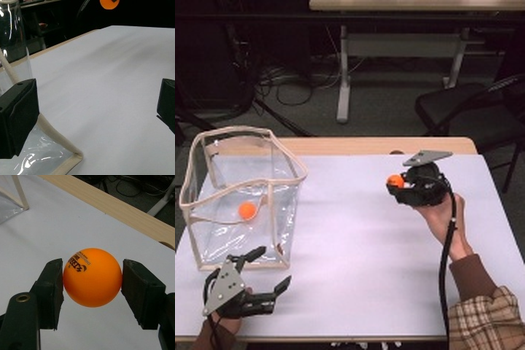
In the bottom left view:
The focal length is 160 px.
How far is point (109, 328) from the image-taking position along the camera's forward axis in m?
0.218

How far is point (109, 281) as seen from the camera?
0.086 m

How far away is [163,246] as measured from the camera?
309mm

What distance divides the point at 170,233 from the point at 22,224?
0.325 meters

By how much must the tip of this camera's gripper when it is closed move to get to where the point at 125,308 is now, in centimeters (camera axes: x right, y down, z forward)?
(5.3, 6.2, 12.3)

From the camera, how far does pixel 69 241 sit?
11.70 inches

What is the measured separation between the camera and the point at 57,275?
0.263ft

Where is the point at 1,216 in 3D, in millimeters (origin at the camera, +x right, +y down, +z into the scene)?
(-177, -96, 318)

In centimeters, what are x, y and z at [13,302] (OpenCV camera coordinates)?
(-3.0, 1.7, 6.4)

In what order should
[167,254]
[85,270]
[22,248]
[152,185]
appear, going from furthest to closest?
[152,185] > [167,254] > [22,248] > [85,270]

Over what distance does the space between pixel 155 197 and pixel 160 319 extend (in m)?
1.711

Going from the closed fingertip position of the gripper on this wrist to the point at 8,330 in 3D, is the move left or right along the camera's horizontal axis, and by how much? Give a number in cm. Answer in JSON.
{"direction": "left", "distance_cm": 2.9}

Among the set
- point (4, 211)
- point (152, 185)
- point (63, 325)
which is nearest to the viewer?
point (63, 325)

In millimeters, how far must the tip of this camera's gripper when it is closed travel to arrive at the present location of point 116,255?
184

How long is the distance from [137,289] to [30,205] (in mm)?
338

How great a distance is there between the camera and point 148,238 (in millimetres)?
319

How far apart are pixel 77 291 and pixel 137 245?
0.248m

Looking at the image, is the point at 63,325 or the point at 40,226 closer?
the point at 63,325

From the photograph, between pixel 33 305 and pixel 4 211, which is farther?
pixel 4 211

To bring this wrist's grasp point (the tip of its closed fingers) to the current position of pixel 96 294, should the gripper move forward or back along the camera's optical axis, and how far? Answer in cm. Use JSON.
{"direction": "back", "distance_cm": 2.8}

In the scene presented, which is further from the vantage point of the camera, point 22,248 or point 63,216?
point 63,216

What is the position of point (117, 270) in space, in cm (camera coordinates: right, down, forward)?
(1.7, 0.5, 9.2)

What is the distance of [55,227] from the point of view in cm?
31.6

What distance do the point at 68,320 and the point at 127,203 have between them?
1439mm

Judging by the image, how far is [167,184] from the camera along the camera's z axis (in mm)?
1641

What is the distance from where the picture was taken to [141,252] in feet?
0.980

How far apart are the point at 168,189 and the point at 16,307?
167.4 cm
